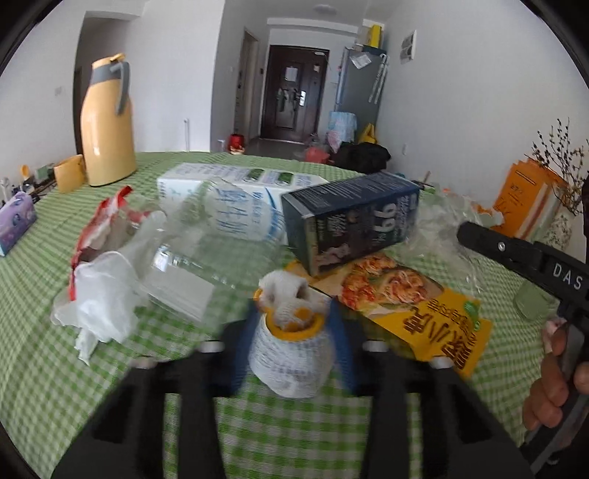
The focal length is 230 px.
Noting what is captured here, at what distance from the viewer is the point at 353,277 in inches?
7.81

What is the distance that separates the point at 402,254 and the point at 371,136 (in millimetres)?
2646

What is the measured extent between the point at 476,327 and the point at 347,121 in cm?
255.1

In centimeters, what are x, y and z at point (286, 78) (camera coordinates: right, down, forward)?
(-10.3, -333.6, 358.1)

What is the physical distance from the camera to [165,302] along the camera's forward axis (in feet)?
0.465

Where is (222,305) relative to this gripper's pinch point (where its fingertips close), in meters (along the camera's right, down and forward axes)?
(-0.059, 0.015, 0.053)

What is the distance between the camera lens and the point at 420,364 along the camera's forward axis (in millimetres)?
67

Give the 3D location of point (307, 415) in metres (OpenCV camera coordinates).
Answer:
(0.010, 0.110, 0.118)

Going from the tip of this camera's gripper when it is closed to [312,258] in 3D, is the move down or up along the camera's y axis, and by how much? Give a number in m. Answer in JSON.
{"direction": "up", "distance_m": 0.025}

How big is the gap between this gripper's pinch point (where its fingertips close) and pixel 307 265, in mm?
72

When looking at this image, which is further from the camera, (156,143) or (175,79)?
(156,143)

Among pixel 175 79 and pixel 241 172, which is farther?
pixel 175 79

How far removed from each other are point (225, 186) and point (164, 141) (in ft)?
9.940

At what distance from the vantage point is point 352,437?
0.105m

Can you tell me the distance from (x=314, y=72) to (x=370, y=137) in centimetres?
238.4

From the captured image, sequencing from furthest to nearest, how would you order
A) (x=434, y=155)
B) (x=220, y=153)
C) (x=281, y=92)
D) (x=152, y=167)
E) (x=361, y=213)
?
(x=281, y=92), (x=434, y=155), (x=220, y=153), (x=152, y=167), (x=361, y=213)

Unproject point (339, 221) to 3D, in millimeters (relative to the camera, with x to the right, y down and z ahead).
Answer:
(38, -21, 179)

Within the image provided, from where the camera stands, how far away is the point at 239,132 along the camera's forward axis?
3.456 m

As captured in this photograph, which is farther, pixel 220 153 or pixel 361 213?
pixel 220 153

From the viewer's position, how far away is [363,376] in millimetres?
65

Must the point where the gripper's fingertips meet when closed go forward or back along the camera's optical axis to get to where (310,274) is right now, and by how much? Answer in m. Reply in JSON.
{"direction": "forward", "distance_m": 0.072}

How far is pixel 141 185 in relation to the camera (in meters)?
0.360

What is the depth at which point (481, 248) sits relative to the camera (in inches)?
4.47

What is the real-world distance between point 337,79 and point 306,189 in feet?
15.300

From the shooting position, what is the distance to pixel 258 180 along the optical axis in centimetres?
23.2

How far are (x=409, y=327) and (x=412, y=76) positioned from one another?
212.8 cm

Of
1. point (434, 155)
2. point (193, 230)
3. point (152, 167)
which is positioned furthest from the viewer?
point (434, 155)
